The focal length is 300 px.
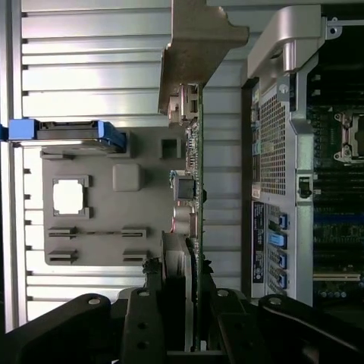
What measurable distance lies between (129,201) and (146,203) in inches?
1.04

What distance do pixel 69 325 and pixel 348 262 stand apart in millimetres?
452

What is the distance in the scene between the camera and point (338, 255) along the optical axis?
0.439 m

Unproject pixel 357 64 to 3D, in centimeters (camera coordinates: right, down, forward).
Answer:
(23.7, -16.0, 42.1)

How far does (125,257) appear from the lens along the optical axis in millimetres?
424

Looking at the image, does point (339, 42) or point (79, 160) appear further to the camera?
point (79, 160)

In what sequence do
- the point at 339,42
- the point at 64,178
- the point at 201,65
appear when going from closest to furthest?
the point at 201,65 → the point at 339,42 → the point at 64,178

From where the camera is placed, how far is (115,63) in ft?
1.462

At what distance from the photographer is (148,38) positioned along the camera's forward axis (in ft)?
1.459

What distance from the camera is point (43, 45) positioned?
444 millimetres

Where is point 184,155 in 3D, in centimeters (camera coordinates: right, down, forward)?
(0.2, -3.8, 43.4)

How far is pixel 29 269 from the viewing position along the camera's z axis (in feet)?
1.474

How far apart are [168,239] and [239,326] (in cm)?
6.4

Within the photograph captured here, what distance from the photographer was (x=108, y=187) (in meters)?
0.442

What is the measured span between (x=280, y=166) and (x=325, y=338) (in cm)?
25.3

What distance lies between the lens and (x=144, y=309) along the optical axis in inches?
3.79

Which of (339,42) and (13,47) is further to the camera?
(13,47)

